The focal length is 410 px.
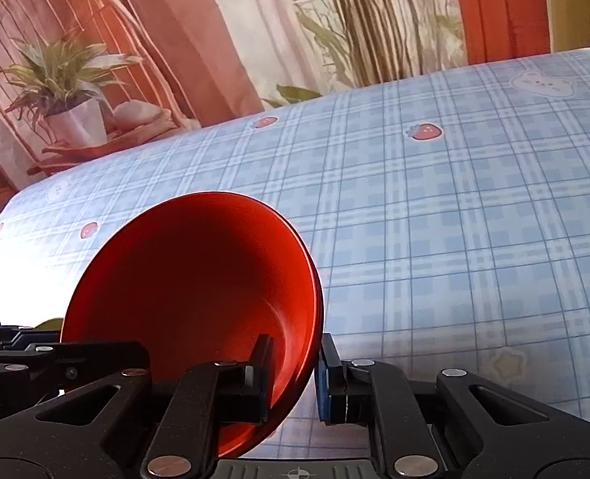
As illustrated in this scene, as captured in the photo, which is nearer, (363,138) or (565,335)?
(565,335)

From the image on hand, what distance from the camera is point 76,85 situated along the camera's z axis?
0.59m

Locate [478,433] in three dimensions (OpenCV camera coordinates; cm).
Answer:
(3.1, 3.3, 6.1)

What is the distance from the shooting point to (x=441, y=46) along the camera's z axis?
445mm

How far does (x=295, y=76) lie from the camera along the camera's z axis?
539 mm

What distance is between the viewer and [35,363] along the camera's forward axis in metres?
0.13

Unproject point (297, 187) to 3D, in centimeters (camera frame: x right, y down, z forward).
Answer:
(0.2, -4.4, 35.3)

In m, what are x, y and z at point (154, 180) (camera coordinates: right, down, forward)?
(-0.158, -0.067, 0.453)

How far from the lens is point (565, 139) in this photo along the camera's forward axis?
279 mm

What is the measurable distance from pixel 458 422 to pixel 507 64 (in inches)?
17.35

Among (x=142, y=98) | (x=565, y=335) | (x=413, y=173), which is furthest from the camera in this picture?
(x=142, y=98)

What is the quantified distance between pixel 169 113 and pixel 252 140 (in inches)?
10.41

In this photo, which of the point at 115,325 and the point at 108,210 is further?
the point at 108,210

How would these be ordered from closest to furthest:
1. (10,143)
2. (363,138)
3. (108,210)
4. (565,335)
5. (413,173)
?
(565,335), (413,173), (363,138), (108,210), (10,143)

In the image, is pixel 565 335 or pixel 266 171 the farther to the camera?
pixel 266 171

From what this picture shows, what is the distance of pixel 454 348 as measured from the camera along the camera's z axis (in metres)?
0.21

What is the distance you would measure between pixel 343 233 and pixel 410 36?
0.997ft

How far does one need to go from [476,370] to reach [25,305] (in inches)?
17.03

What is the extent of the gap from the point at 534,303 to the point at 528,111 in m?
0.20

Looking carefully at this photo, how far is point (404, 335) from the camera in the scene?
0.23m

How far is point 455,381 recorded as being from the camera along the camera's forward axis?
3.35 inches

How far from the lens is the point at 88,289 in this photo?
169mm

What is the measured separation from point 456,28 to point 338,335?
0.39m
